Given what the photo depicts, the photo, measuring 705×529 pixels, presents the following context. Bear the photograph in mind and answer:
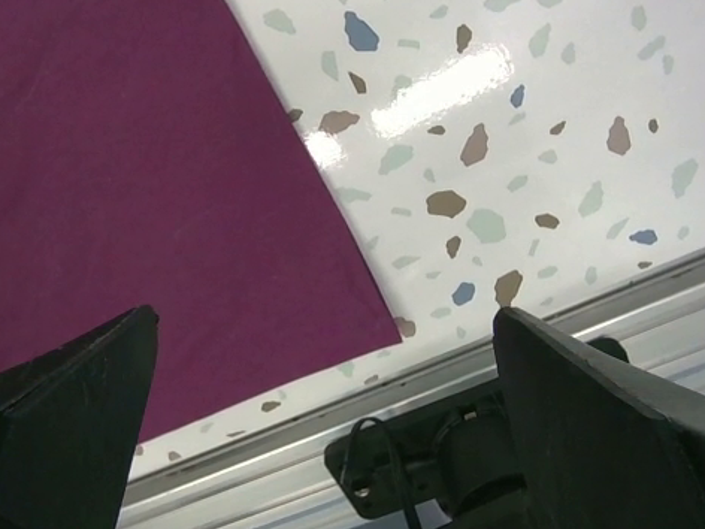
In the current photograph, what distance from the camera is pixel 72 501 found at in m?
0.099

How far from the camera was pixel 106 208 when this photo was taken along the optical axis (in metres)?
0.306

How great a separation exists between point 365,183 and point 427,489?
0.681ft

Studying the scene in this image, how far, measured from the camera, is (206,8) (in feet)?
0.871

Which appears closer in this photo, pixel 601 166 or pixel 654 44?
pixel 654 44

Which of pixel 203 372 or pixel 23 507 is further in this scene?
pixel 203 372

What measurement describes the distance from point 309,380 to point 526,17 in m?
0.236

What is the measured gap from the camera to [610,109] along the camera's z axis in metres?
0.300

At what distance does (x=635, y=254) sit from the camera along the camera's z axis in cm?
33.9

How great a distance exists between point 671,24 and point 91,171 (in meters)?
0.295

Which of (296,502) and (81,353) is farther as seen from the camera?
(296,502)

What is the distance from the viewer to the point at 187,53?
0.273 metres

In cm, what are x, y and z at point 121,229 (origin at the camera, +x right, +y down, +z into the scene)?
(-12.5, -1.9, 31.2)

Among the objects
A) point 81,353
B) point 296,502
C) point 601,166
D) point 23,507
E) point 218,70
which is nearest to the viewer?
point 23,507

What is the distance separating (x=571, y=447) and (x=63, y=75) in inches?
10.81

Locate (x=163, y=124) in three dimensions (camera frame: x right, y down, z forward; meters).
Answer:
(-0.094, -0.070, 0.288)

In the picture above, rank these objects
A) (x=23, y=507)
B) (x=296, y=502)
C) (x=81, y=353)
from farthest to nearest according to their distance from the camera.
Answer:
(x=296, y=502) > (x=81, y=353) > (x=23, y=507)

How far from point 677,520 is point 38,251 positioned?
0.324 meters

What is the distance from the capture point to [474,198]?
0.318m

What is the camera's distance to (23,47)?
0.876ft

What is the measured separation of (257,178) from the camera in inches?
11.95

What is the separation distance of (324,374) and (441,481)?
0.305 ft

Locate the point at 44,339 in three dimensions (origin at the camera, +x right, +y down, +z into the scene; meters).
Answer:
(-0.183, 0.045, 0.340)
